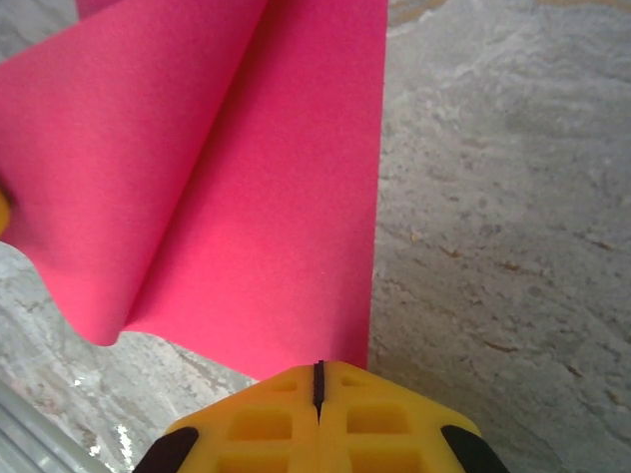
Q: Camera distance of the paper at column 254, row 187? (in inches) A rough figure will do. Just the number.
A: 4
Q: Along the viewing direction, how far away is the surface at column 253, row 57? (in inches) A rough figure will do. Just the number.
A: 3
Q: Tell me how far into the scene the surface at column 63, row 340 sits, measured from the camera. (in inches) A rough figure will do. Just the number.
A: 7
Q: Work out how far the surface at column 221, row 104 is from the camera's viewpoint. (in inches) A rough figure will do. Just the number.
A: 4
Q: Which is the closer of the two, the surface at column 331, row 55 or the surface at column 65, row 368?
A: surface at column 331, row 55
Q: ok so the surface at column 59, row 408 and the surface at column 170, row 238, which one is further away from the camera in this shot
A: surface at column 59, row 408
